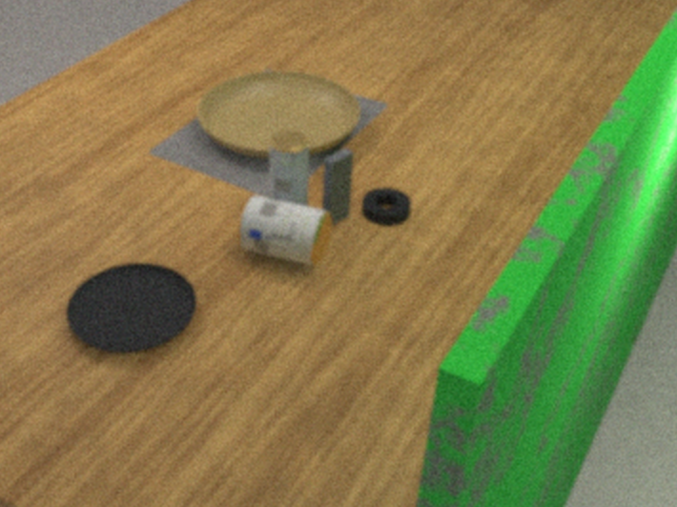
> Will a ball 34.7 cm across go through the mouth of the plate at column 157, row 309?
no
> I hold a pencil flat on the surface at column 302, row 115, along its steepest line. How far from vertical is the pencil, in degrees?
90
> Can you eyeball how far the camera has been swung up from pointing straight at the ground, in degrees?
51
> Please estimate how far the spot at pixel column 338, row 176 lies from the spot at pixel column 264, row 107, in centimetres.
35.9
